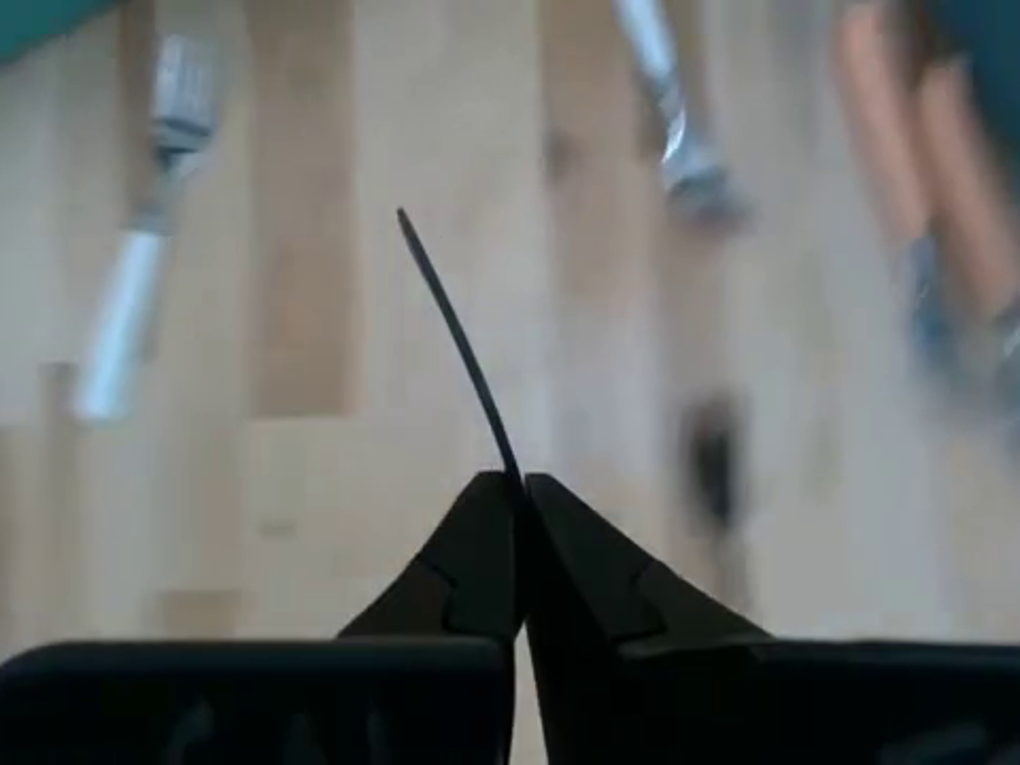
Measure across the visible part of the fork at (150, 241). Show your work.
Physical span ≈ 17.2 cm
Endpoints: (106, 419), (198, 47)
Span in the image = √((198 - 106)² + (419 - 47)²) = 383 px
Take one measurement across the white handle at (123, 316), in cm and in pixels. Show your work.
Physical span ≈ 8.4 cm
Endpoints: (96, 420), (145, 233)
Span in the image = √((145 - 96)² + (420 - 233)²) = 193 px
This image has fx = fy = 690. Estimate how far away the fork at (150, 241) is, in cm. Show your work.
Depth = focal length · physical span / span in the image = 690 · 17.2 / 383 = 31.0 cm
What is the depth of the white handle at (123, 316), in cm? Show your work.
Depth = focal length · physical span / span in the image = 690 · 8.4 / 193 = 30.0 cm
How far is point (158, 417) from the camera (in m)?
0.293
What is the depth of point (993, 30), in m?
0.288
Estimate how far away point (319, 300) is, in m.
0.303
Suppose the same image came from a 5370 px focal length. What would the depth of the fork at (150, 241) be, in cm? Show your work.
Depth = focal length · physical span / span in the image = 5370 · 17.2 / 383 = 241.2 cm
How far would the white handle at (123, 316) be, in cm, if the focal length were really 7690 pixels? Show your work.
Depth = focal length · physical span / span in the image = 7690 · 8.4 / 193 = 334.7 cm
